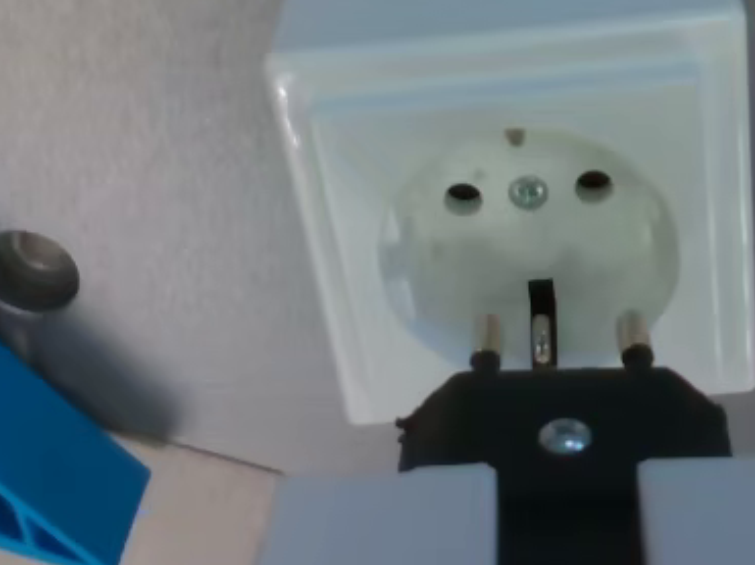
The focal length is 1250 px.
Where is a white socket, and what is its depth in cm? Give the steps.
Pixel: (498, 58)
Endpoints: (293, 178), (747, 139)
Size in the image = √((747 - 293)² + (178 - 139)²) = 456 px
Physical size ≈ 5.8 cm
Depth = focal length × physical size / size in the image = 1250 × 5.8 / 456 = 15.9 cm
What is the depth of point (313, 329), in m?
0.23
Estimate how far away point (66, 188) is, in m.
0.22
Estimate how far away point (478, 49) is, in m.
0.16
